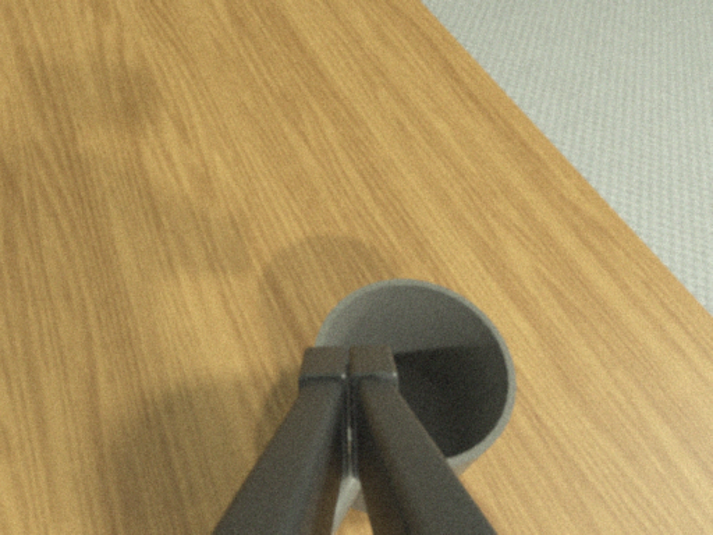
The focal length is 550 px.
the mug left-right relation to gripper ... right
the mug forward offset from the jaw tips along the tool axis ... 0.135 metres
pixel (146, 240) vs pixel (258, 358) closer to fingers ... pixel (258, 358)
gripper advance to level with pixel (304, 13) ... 0.384 metres
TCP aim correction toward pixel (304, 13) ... 0.034 metres left, 0.186 metres up
